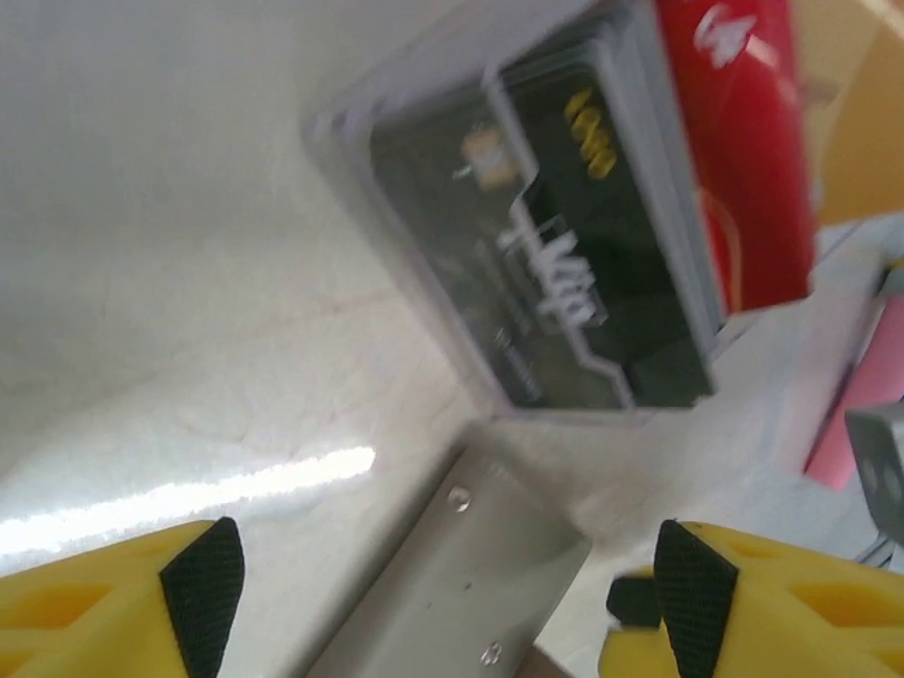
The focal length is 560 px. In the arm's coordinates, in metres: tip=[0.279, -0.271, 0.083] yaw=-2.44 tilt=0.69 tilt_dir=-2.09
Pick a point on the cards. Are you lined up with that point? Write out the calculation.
Cards: pixel (565, 283)
Spot straight below the gripper: (293, 434)
Gap right in the image ~ 0.050 m
Gap up in the image ~ 0.039 m
Image right, in the arm's axes = (cos(yaw), sin(yaw)) = (cos(-2.44), sin(-2.44)) = (-0.764, -0.645)
Image up, in the arm's axes = (-sin(yaw), cos(yaw)) = (0.645, -0.764)
Move = gap right * image right + gap up * image up = 0.050 * (-0.764, -0.645) + 0.039 * (0.645, -0.764) = (-0.013, -0.062) m
Target = tip + move = (0.279, -0.271) + (-0.013, -0.062) = (0.266, -0.333) m
Length of the move = sqrt((-0.013)**2 + (-0.062)**2) = 0.063 m
Lined up (within 0.02 m)? 0.063 >= 0.02, so no
